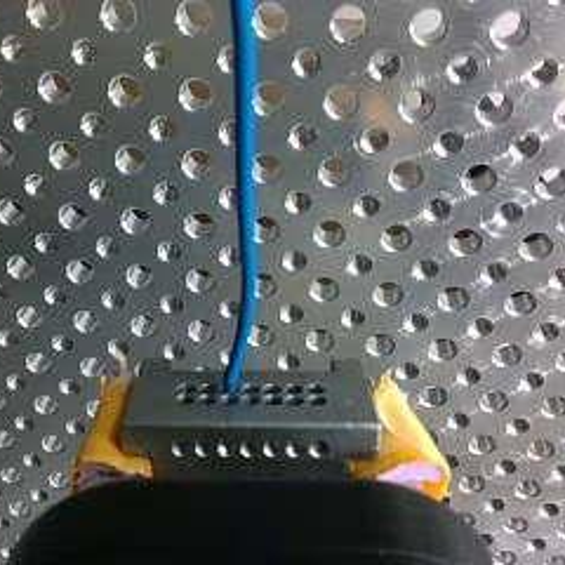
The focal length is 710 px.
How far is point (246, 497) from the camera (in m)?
0.075
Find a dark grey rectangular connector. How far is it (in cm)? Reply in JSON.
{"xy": [283, 429], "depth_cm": 11.5}
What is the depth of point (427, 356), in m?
0.235
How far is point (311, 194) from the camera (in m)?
0.209
